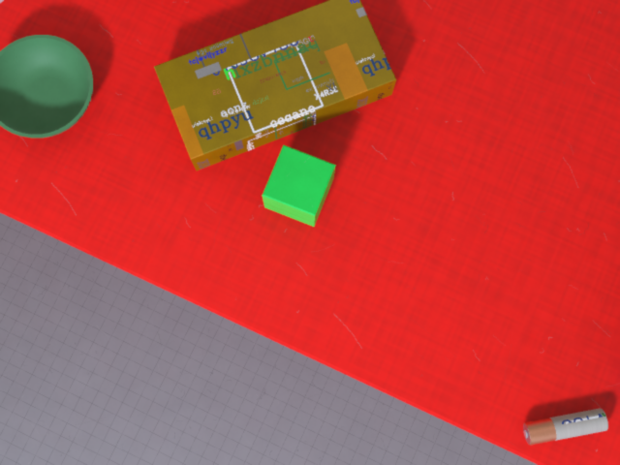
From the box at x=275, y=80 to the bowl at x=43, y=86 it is 21.2 cm.
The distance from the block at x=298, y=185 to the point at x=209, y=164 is 9.3 cm.
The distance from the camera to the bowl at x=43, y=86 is 70.0 cm.
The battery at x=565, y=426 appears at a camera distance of 63.3 cm.
